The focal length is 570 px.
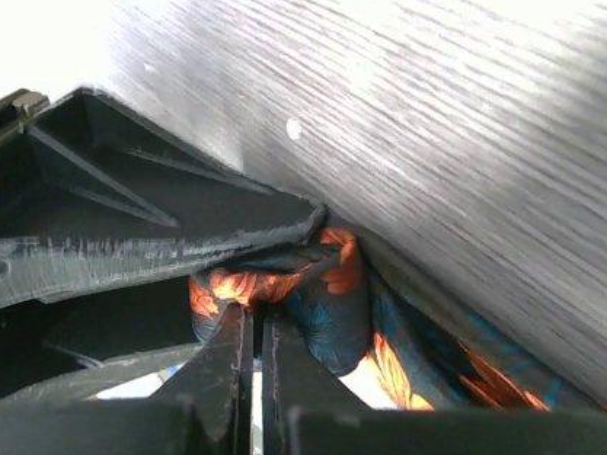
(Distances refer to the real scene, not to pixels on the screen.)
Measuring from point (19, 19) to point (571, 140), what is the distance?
0.30 meters

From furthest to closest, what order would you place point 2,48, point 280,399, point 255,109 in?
point 2,48, point 255,109, point 280,399

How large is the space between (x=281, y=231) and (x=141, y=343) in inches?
2.09

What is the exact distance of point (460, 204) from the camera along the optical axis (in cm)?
11.6

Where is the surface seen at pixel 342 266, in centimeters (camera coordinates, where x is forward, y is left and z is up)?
(13.9, -0.9, -1.0)

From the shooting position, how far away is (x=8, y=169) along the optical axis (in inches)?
5.57

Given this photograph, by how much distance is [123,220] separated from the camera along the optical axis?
142mm

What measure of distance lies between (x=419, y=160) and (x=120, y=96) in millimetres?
158

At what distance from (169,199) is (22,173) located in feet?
0.13

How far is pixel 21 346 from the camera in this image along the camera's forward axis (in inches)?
6.14

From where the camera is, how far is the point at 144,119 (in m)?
0.16

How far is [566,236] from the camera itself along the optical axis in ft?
0.33

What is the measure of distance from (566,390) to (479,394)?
0.064 feet

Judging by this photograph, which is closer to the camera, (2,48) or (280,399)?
(280,399)

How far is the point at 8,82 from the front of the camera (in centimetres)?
38.4

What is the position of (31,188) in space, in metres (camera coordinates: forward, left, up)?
(0.149, 0.073, 0.011)

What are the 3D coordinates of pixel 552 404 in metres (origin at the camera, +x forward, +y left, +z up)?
(0.113, -0.049, -0.035)

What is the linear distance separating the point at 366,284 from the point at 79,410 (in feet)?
0.38

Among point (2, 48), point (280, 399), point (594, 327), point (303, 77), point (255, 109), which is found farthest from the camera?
point (2, 48)

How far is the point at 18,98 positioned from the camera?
6.36 inches

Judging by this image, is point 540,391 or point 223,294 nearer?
point 540,391

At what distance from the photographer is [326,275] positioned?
0.14m

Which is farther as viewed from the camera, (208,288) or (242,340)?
(208,288)
